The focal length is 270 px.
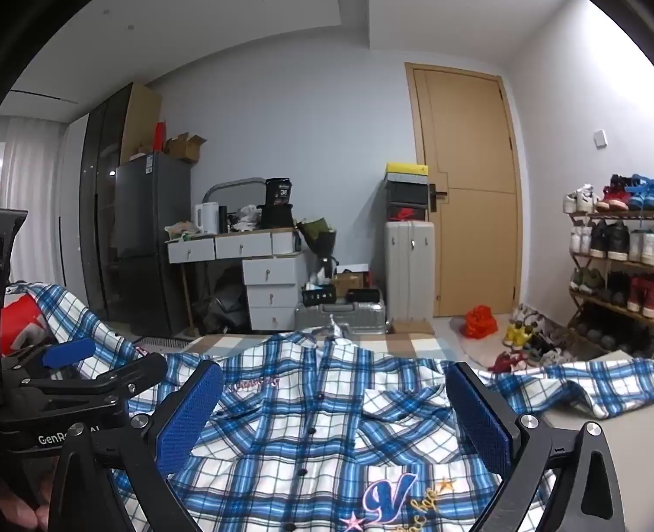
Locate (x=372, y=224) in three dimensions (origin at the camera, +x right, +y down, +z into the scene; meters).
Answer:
(0.324, -0.298, 1.899)

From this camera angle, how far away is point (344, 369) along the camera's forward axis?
1.476 ft

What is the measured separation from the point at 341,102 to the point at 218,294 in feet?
5.535

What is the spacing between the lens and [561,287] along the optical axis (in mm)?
1270

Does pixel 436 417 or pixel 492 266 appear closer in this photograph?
pixel 436 417

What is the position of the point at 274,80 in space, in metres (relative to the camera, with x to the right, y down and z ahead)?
(-0.451, -1.557, 1.814)

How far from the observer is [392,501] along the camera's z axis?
0.193m

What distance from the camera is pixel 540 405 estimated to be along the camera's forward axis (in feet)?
0.754

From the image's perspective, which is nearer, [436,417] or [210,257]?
[436,417]

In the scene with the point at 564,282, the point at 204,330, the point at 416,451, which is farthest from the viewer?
the point at 204,330

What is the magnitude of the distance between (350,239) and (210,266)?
1133 millimetres

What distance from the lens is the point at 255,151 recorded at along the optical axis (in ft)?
6.287

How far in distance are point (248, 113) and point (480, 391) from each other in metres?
2.332

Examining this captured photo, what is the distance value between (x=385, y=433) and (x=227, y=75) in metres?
2.690

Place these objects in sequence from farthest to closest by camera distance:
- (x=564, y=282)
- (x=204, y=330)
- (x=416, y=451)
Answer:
(x=204, y=330) > (x=564, y=282) > (x=416, y=451)

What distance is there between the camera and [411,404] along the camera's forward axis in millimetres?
359

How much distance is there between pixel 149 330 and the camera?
171.0 cm

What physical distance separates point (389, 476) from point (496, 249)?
2032mm

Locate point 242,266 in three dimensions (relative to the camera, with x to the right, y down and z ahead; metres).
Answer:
(-0.557, 0.001, 1.703)

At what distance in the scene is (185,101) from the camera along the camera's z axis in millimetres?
1913

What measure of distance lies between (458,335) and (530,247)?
98.0 cm

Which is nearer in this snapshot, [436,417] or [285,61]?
[436,417]

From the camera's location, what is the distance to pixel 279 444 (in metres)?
0.288
